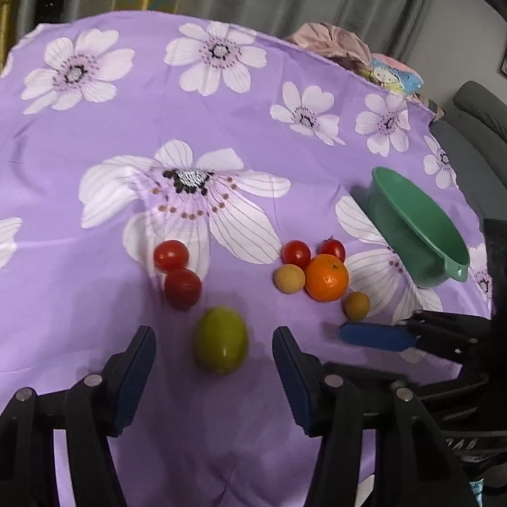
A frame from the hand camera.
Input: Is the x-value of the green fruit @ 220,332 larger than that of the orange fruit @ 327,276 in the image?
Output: no
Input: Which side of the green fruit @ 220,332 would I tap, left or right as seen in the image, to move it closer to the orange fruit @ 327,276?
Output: left
